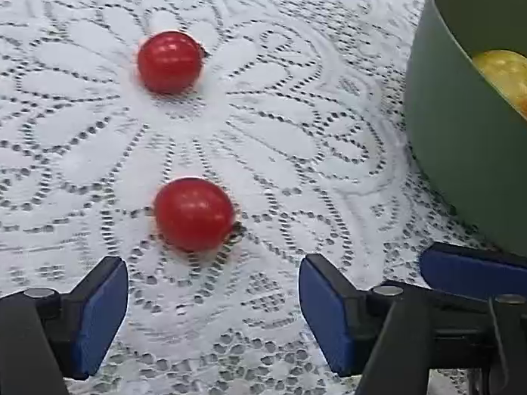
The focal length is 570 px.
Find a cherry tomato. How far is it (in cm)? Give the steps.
Position in the image: (195, 217)
Edges: (155, 214), (233, 214)
Span in pixels = 233 - 155 = 78 px
Physical span ≈ 2.9 cm
Distance = focal length * physical span / span in pixels = 570 * 2.9 / 78 = 21.2 cm
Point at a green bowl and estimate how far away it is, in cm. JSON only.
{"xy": [506, 179], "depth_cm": 22.3}
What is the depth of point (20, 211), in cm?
20.6
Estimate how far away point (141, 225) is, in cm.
21.8
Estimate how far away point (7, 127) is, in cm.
23.1
